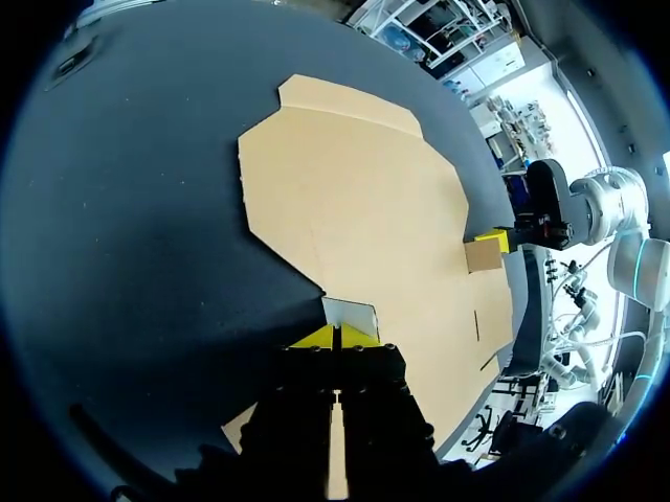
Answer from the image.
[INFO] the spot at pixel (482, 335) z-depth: 9 inches.
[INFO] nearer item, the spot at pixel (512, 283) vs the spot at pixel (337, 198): The spot at pixel (337, 198).
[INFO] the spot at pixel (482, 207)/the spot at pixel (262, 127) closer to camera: The spot at pixel (262, 127).
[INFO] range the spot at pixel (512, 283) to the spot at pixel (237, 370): 19 inches.
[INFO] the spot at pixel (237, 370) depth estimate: 4 inches.
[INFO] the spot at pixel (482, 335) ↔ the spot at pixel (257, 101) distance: 14 inches.
